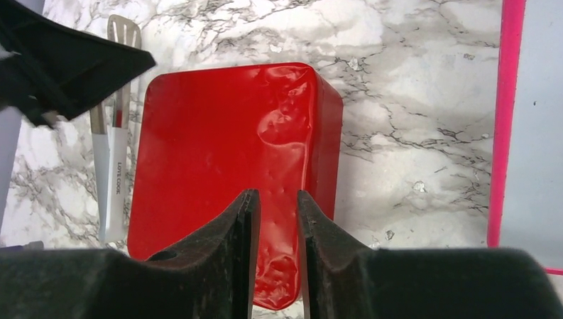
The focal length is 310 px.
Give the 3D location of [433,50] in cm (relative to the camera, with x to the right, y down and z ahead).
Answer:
(12.3, -8.9, 24.5)

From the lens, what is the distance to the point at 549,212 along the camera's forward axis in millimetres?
152

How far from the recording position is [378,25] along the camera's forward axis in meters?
0.268

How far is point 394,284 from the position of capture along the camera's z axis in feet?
0.102

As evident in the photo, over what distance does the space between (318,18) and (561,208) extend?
0.242 meters

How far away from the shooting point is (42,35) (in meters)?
0.208

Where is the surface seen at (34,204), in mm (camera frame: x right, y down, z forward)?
(-405, 73, 508)

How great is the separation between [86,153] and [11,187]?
0.220m

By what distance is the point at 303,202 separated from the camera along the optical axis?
0.123 m

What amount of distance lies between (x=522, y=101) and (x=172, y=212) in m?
0.257

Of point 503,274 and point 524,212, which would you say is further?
point 524,212

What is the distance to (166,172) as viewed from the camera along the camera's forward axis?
0.281 meters

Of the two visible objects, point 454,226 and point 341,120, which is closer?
point 454,226

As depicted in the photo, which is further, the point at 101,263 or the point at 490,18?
the point at 490,18

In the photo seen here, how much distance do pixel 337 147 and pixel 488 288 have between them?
0.239 m

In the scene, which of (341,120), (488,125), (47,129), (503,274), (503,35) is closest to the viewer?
(503,274)

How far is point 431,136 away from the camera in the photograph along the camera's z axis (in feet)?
0.788

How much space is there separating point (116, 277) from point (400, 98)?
0.256m

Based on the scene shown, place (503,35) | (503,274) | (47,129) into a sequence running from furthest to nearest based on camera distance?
(47,129)
(503,35)
(503,274)

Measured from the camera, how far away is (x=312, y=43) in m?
0.297

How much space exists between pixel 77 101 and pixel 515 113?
0.882ft

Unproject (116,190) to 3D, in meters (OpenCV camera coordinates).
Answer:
(-0.207, 0.038, 0.388)

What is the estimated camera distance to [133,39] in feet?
1.350
